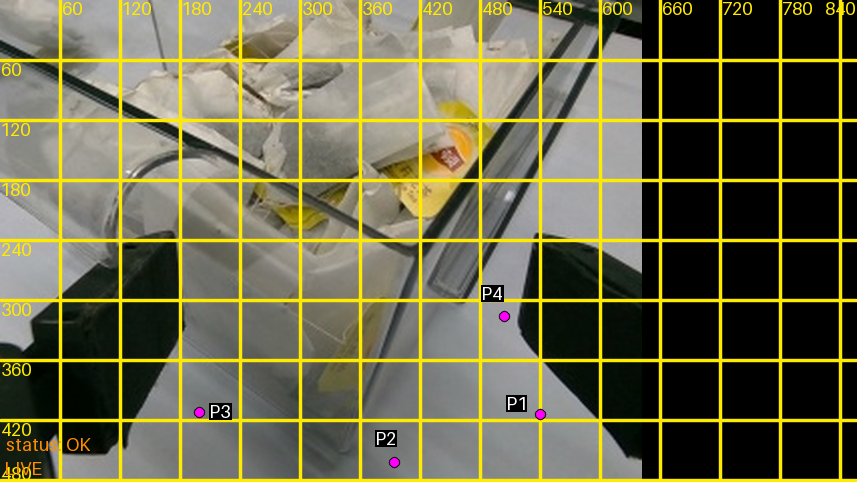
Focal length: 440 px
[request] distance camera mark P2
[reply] 0.135 m.
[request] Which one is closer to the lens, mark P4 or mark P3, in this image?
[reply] Mark P3.
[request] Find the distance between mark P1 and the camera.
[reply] 0.147 m.
